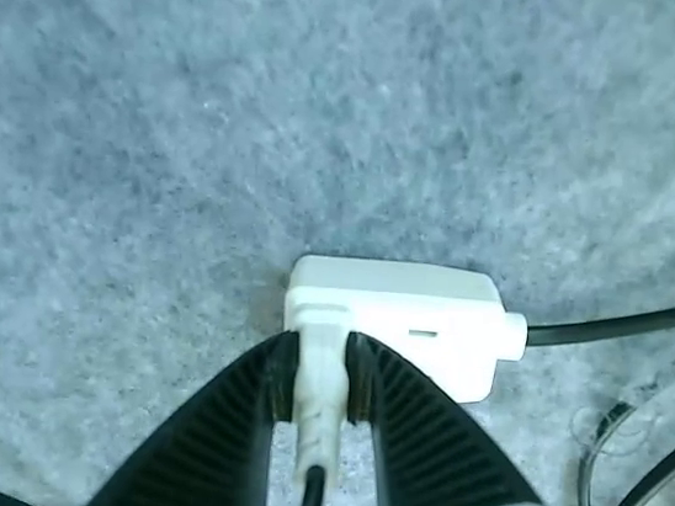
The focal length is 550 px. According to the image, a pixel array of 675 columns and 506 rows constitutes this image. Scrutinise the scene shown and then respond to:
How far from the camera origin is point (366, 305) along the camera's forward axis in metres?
0.140

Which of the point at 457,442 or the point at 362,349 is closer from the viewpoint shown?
the point at 457,442

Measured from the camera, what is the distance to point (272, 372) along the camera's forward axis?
0.377ft

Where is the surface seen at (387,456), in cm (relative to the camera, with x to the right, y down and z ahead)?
(0.8, 3.4, 9.4)

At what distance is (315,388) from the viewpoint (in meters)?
0.117

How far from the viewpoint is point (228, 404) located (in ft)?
0.343

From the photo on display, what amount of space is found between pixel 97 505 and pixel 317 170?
0.100m

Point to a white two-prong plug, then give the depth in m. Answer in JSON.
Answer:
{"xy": [322, 403], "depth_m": 0.115}

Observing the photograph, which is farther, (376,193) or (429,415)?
(376,193)

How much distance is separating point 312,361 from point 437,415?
0.032m

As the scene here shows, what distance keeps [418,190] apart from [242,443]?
0.293ft

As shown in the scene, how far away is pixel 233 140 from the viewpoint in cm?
15.3

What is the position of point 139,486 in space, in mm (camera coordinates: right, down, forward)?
(-29, 35, 84)

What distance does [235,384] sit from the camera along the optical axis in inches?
4.33

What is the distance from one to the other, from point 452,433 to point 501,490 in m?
0.014

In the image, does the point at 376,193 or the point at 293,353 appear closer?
the point at 293,353

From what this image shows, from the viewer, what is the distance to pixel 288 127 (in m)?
0.151

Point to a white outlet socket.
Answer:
(405, 309)

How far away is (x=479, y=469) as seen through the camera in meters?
0.089
